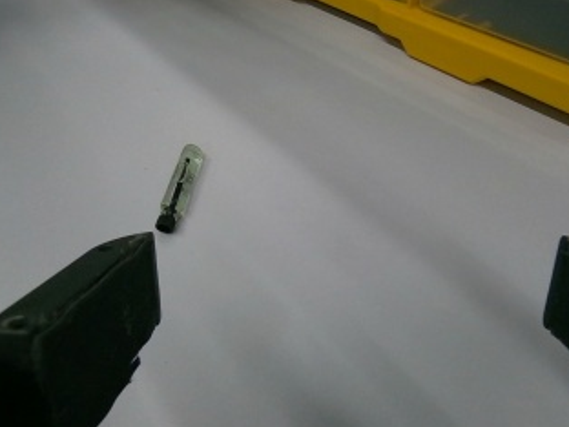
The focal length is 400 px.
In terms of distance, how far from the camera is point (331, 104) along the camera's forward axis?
235 millimetres

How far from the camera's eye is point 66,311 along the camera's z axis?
0.207 feet

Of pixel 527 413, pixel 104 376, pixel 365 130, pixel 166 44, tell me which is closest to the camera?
pixel 104 376

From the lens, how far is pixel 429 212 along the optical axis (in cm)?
17.7

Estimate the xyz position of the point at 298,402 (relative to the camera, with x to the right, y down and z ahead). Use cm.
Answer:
(0.5, 6.5, 13.5)

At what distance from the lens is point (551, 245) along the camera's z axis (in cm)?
15.8

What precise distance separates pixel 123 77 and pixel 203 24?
0.081 metres

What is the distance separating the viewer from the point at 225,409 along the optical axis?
137mm

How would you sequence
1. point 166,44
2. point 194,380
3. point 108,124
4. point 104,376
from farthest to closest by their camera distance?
point 166,44 → point 108,124 → point 194,380 → point 104,376

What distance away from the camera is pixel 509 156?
0.630ft

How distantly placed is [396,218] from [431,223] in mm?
15

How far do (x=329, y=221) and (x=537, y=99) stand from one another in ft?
0.479

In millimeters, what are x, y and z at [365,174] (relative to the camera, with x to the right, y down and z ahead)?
(41, -20, 197)

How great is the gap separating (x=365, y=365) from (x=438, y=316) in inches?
1.33

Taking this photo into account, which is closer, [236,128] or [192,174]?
[192,174]

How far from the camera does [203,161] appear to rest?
218 mm

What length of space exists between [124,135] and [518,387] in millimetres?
232

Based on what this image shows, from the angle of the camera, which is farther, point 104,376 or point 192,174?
point 192,174

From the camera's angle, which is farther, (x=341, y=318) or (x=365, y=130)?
(x=365, y=130)

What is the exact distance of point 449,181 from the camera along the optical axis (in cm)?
18.7

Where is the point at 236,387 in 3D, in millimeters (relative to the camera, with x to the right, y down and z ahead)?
(-17, 62, 141)

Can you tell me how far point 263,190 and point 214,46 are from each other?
0.152 m

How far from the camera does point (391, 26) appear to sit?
25.5 centimetres
